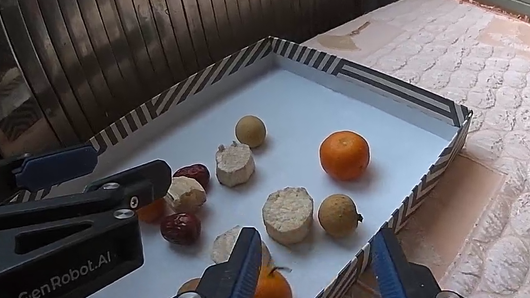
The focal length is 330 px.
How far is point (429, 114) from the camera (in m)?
0.251
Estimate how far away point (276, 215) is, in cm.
18.9
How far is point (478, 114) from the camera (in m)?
0.276
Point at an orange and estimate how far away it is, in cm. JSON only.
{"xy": [345, 157], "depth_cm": 21.2}
